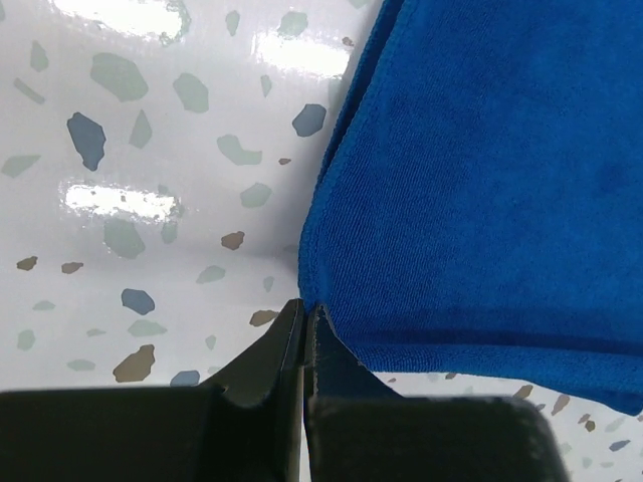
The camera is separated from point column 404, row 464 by 3.0 cm.
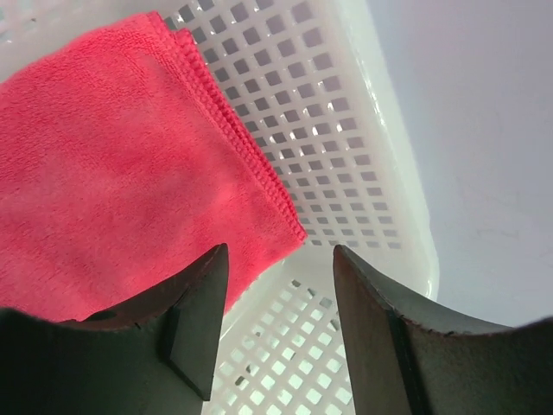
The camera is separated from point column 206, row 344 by 10.9 cm.
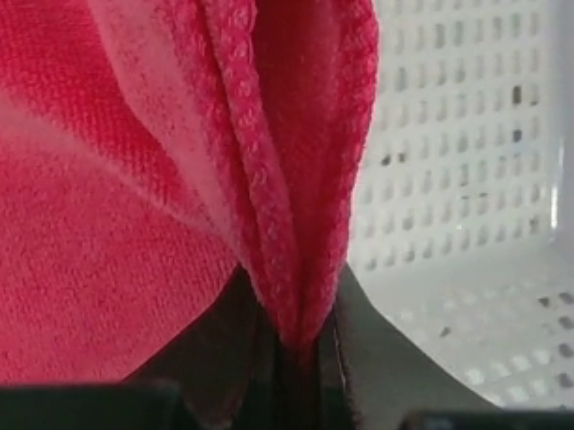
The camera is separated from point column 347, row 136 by 10.5 cm.
